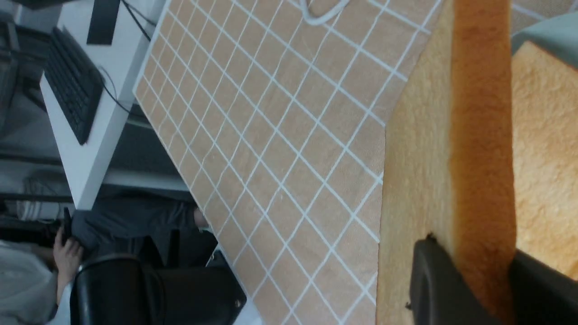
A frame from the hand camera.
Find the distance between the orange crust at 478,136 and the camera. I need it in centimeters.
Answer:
Maybe 9.3 centimeters.
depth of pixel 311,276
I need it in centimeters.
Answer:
Somewhere near 40.2 centimeters.
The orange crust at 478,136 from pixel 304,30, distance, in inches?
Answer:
Somewhere around 15.6 inches.
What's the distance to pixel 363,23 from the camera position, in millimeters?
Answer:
Looks like 399 millimeters.
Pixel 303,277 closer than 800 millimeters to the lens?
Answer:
yes
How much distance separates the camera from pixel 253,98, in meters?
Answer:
Roughly 0.512 meters.
